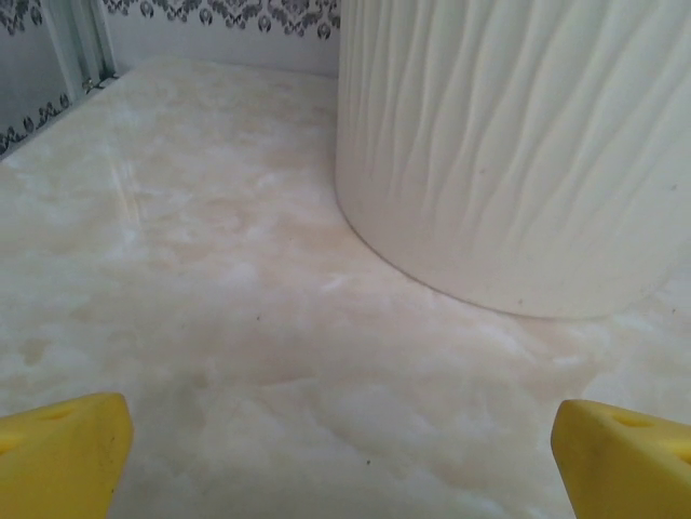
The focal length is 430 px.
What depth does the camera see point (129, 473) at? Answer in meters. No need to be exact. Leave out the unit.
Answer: 0.14
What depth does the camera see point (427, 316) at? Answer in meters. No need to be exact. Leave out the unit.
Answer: 0.21
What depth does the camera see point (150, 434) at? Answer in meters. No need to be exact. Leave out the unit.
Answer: 0.15
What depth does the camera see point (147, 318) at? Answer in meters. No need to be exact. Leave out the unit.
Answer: 0.19
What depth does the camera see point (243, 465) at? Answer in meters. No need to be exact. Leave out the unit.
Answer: 0.15
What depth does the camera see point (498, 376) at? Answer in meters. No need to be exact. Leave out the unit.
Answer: 0.19
